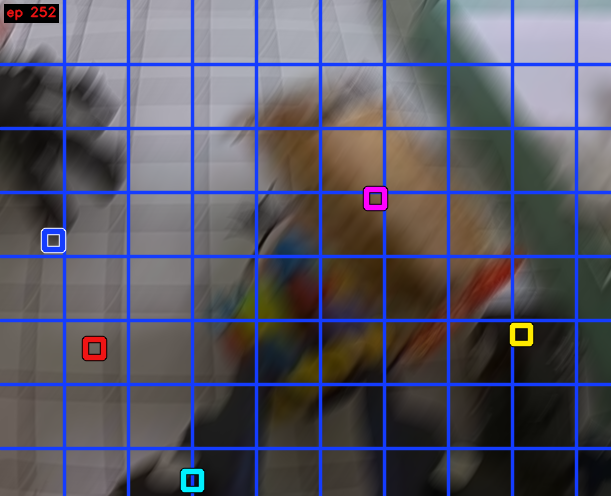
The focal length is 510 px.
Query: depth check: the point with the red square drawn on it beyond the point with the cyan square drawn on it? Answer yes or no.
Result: Yes.
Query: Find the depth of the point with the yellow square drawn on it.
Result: 139 millimeters.
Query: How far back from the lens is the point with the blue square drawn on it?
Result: 159 millimeters.
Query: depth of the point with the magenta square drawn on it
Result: 154 millimeters.
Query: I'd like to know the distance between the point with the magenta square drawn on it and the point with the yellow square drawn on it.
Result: 61 millimeters.
